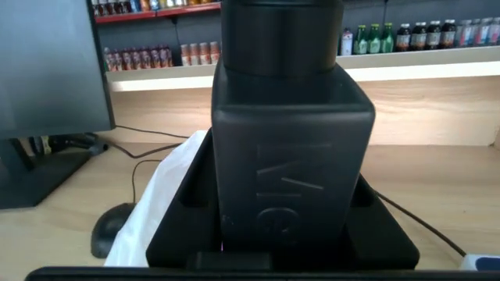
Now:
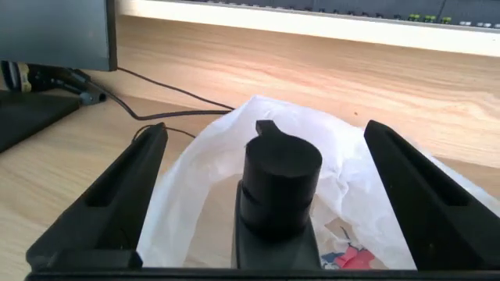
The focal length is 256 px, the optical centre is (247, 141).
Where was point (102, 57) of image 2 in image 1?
[105, 121]
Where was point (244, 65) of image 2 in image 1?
[204, 105]
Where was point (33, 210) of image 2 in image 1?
[78, 226]
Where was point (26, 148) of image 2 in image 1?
[60, 192]
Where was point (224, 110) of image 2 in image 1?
hidden
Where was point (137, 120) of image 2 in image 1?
[134, 159]
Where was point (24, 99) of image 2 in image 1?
[49, 159]
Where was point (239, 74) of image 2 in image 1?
[202, 112]
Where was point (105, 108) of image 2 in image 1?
[109, 155]
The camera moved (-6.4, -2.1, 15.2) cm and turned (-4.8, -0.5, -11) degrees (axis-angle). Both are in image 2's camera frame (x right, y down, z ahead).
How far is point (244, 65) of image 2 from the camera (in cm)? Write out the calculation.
Match in image 1: (204, 105)
Lens distortion: small
Corrected for the turn = (204, 105) rotated by (4.8, 0.5, 11) degrees = (215, 76)
Disparity in x = 215 - 244 = -29 px
Pixels from centre = 215 - 247 = -32 px
Depth = (focal length · move right - pixels from centre · move ahead) / disparity = (256 · (-6.4) - (-32) · 15.2) / (-29) = (-1638.4 - (-486.4)) / (-29) = -1152 / (-29) = 39.7 cm
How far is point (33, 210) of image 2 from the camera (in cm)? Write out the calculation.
Match in image 1: (78, 226)
Lens distortion: small
Corrected for the turn = (78, 226) rotated by (4.8, 0.5, 11) degrees = (74, 170)
Disparity in x = 74 - 33 = 41 px
Pixels from centre = 74 - 247 = -173 px
Depth = (focal length · move right - pixels from centre · move ahead) / disparity = (256 · (-6.4) - (-173) · 15.2) / 41 = (-1638.4 - (-2629.6)) / 41 = 991.2 / 41 = 24.2 cm
